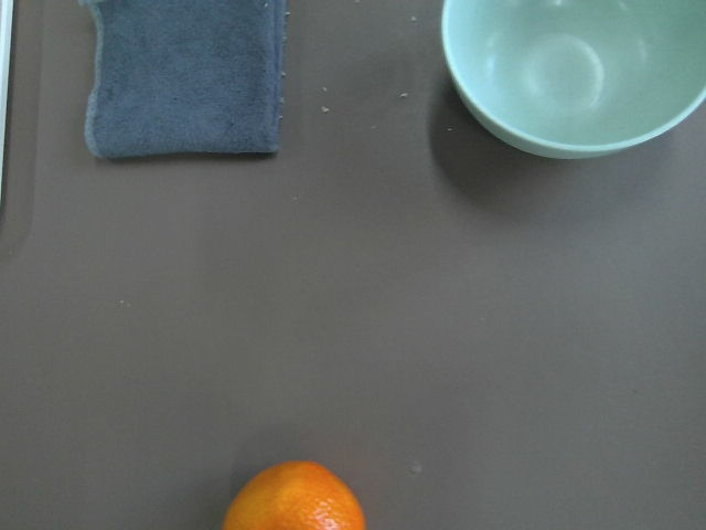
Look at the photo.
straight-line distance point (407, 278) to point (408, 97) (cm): 10.5
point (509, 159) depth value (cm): 28.4
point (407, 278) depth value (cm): 28.2
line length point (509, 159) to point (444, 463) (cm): 16.8
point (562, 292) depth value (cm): 27.1
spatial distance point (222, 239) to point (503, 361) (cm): 17.2
